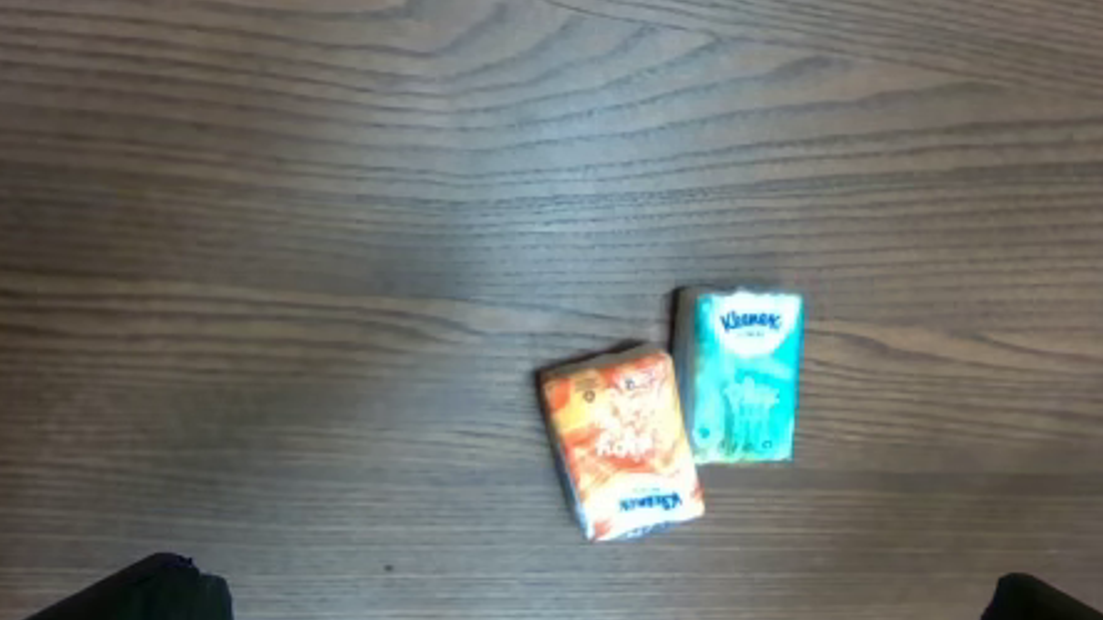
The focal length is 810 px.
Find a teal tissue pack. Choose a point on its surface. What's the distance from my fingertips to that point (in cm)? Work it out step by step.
Where the fingertips would meet: pixel (591, 607), depth ≈ 9.5 cm
Teal tissue pack: pixel (735, 327), depth ≈ 33.5 cm
Ahead = object depth − fingertip depth = 33.5 − 9.5 = 24.0 cm
Right of the fingertips ≈ 5.7 cm
Down from the fingertips ≈ -3.1 cm
Distance = √(ahead² + right² + down²) = √(24.0² + 5.7² + (-3.1)²) = 24.9 cm
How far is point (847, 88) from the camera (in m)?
0.364
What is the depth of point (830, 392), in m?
0.385
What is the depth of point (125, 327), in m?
0.304
